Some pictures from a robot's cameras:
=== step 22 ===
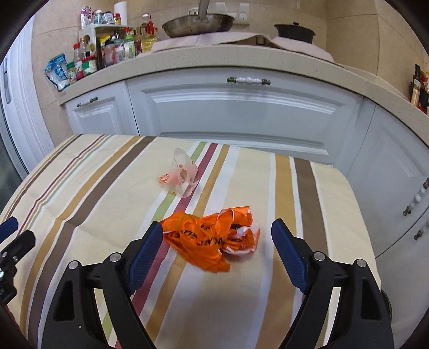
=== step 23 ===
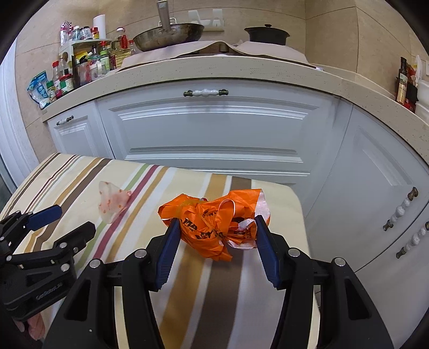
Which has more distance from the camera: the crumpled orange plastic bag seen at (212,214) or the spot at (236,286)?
the spot at (236,286)

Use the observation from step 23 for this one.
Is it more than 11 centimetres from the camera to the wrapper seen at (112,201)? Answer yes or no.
yes

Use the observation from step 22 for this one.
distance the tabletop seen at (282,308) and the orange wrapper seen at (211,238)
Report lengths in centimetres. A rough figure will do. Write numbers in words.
nine centimetres

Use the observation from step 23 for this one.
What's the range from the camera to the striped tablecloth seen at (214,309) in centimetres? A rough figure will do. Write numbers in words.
eleven centimetres

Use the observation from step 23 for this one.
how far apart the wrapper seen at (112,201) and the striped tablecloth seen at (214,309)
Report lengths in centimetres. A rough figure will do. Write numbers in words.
seventeen centimetres

